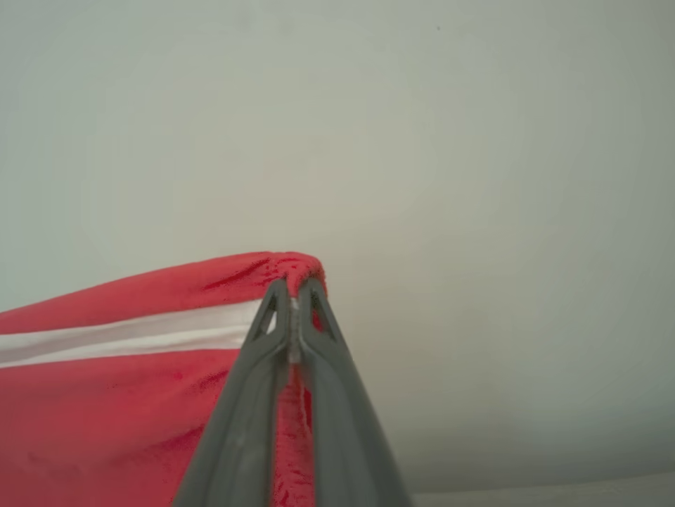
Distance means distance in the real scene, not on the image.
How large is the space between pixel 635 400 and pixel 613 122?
0.28 metres

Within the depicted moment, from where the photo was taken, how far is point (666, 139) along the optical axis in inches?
11.09

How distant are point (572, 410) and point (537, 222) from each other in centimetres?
21.6

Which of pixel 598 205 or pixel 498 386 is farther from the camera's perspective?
pixel 498 386

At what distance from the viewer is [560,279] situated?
328 millimetres

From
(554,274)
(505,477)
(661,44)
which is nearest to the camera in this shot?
(661,44)

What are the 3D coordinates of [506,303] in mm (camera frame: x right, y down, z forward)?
(166, 50, 351)

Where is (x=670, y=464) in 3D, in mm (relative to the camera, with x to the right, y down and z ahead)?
(376, 236, 379)

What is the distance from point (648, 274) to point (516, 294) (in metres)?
0.11

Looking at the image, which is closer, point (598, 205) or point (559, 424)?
point (598, 205)

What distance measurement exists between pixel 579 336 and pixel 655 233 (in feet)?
0.36

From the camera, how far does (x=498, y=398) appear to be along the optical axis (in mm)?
383

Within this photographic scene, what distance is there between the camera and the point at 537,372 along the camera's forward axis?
363 millimetres

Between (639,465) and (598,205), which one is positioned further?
(639,465)

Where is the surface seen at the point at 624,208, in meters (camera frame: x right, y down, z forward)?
(0.237, -0.037, 0.302)

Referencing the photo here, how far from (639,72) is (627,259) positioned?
0.487 feet

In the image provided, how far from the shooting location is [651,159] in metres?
0.29

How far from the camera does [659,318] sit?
1.077ft

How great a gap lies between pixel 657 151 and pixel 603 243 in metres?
0.08

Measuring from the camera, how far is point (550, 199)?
0.31 metres

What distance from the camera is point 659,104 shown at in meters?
0.28

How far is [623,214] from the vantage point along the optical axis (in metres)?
0.30

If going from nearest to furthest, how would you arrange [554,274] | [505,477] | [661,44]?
[661,44] → [554,274] → [505,477]
